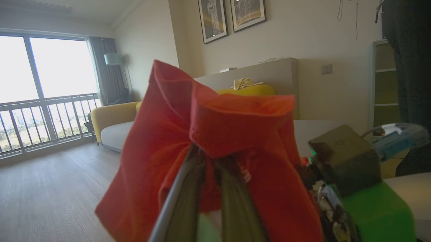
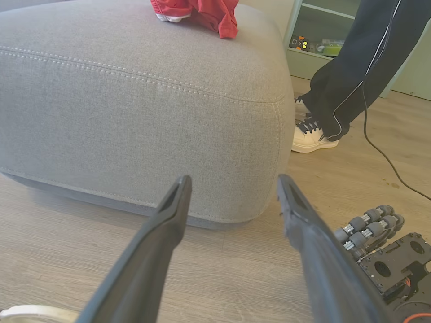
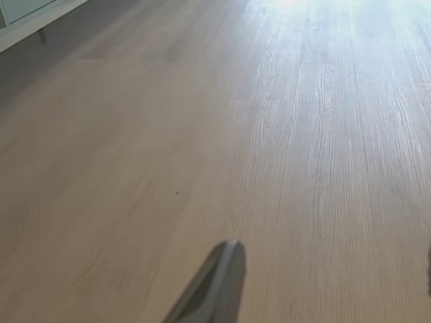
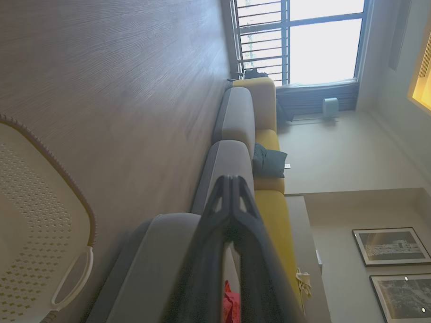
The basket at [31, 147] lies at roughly 0.4 meters from the camera.
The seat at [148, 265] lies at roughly 0.6 meters from the camera.
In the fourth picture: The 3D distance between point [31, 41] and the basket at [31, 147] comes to 0.3 meters.
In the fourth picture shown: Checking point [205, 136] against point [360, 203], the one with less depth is point [205, 136].
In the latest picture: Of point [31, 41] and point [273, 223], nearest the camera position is point [31, 41].
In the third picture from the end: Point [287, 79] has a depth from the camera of 0.4 meters.
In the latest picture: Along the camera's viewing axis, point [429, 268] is 1.8 meters out.
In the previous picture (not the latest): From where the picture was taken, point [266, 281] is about 0.7 meters away.
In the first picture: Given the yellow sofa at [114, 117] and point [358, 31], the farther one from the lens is the yellow sofa at [114, 117].
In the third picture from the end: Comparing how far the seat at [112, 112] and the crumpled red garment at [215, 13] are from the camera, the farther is the crumpled red garment.
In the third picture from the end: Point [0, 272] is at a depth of 0.4 meters.
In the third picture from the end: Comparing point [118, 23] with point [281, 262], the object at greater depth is point [281, 262].
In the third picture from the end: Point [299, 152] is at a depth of 0.8 meters.
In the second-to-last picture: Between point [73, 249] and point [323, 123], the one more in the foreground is point [73, 249].
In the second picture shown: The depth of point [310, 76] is 1.5 meters.
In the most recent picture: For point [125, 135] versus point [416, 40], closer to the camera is point [125, 135].
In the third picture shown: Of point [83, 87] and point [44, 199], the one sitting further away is point [83, 87].
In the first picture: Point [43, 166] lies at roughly 2.0 meters from the camera.
